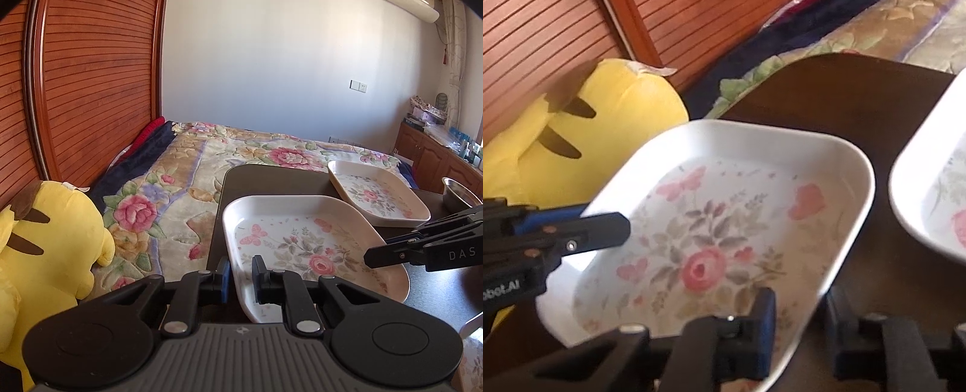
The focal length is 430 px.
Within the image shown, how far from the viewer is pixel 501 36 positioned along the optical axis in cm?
58.3

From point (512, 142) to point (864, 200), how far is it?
1.755 feet

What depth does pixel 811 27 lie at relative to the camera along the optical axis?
792 mm

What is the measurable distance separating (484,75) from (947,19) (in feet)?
2.79

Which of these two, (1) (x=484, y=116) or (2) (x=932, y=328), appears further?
(1) (x=484, y=116)

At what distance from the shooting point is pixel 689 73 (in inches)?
31.37

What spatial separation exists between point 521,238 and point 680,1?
655 mm

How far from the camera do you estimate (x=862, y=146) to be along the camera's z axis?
0.22m

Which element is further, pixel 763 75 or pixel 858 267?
pixel 763 75

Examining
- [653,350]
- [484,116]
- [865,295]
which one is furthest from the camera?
[484,116]

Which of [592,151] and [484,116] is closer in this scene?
[592,151]

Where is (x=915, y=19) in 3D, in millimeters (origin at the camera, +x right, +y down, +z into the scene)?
(367, -357, 749)

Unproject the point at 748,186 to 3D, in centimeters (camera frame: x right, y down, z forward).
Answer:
(1.1, -0.4, 20.6)

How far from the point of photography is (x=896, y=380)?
64mm

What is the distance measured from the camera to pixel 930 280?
0.508ft

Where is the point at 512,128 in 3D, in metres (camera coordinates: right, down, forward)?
(-0.311, -0.095, 0.569)

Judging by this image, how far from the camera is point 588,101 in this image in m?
0.56

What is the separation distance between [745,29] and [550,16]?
39.4cm

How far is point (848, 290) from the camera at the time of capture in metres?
0.17

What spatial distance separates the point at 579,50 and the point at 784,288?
0.65 metres

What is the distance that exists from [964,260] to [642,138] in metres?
0.47

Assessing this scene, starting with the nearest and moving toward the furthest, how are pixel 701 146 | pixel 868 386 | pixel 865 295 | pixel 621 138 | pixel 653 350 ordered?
pixel 653 350, pixel 868 386, pixel 865 295, pixel 701 146, pixel 621 138

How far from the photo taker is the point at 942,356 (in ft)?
0.26
